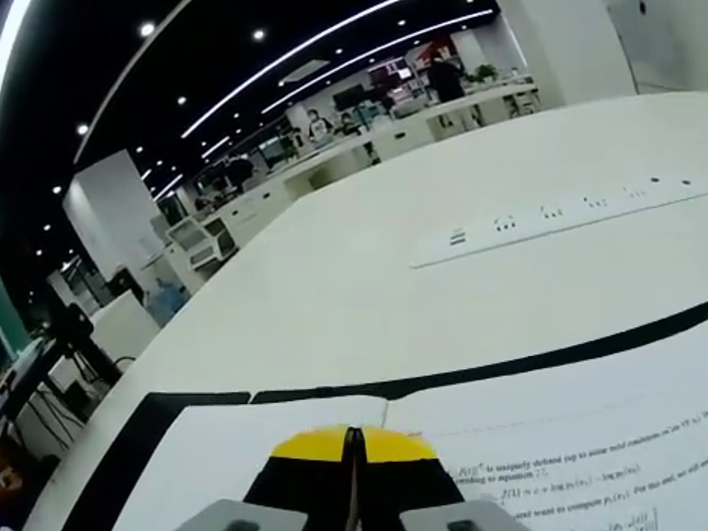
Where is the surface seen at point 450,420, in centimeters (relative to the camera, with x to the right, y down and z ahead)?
(3.7, 5.8, 10.6)

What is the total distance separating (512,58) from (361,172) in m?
6.271

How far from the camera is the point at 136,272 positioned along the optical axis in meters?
3.617

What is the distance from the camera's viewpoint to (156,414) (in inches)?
8.92

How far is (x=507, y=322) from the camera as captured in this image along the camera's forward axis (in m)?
0.149

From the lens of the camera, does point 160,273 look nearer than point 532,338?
No

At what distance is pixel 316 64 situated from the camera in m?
5.105

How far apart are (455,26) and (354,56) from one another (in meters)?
2.115

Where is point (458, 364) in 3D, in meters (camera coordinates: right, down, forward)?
(0.050, 0.046, 0.141)

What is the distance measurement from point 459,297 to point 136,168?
17.552 feet

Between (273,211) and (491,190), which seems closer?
(491,190)

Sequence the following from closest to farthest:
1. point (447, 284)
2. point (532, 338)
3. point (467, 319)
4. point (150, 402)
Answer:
1. point (532, 338)
2. point (467, 319)
3. point (447, 284)
4. point (150, 402)

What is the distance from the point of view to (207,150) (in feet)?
17.230

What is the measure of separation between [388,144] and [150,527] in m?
2.160

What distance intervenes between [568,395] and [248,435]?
15.8 centimetres

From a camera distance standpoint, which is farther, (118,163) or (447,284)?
(118,163)

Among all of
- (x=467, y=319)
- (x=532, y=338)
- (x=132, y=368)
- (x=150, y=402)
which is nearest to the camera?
(x=532, y=338)

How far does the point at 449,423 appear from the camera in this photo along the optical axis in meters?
0.105

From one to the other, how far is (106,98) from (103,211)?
1.674 meters

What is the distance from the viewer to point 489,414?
10.0cm

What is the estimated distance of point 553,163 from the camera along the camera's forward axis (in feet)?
0.998

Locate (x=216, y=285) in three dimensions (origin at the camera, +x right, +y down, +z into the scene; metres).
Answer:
(-0.233, 0.032, 0.507)

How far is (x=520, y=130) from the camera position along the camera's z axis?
512 millimetres
